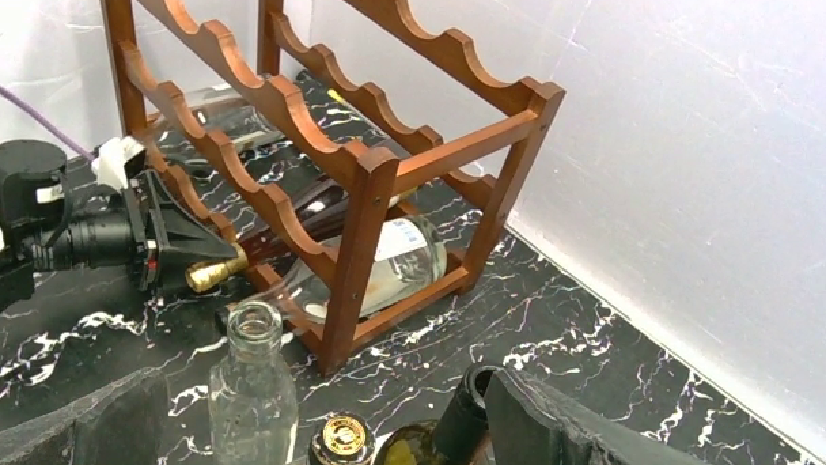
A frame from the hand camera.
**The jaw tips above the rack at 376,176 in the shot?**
No.

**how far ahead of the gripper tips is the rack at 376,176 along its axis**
The rack at 376,176 is 9.9 inches ahead.

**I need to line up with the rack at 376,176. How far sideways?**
0.9 inches to the right to line up with the rack at 376,176.

